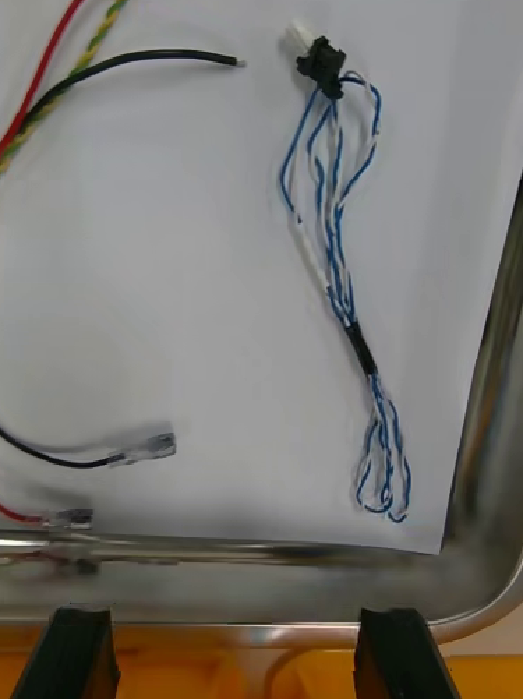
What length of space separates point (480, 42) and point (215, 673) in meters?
0.231

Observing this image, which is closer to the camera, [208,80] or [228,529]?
[208,80]

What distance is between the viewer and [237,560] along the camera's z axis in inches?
7.58

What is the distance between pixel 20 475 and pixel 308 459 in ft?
0.322

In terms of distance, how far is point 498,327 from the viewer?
0.175 m

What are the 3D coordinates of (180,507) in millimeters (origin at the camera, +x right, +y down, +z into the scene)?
(-28, 55, 191)

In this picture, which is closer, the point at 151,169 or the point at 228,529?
the point at 151,169

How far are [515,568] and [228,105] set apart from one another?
16.5cm

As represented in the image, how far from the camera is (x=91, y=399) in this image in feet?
0.572

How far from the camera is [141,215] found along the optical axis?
6.13 inches

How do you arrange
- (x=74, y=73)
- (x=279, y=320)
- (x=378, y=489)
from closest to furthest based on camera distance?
(x=74, y=73) → (x=279, y=320) → (x=378, y=489)

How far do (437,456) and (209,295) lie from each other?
9.7 centimetres

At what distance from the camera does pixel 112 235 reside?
0.157 meters

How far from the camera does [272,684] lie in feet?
0.741

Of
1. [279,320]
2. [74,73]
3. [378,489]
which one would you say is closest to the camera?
[74,73]

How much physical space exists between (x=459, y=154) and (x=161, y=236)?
87 mm

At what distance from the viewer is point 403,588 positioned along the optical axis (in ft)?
0.631

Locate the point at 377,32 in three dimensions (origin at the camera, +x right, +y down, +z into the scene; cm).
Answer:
(3.0, -8.2, 14.4)

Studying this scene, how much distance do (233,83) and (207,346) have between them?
7.5cm

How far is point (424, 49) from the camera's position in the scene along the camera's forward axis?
5.77 inches

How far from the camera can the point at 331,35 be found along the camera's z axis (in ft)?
0.471

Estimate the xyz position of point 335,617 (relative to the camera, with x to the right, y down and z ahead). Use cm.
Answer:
(2.4, 8.9, 18.1)
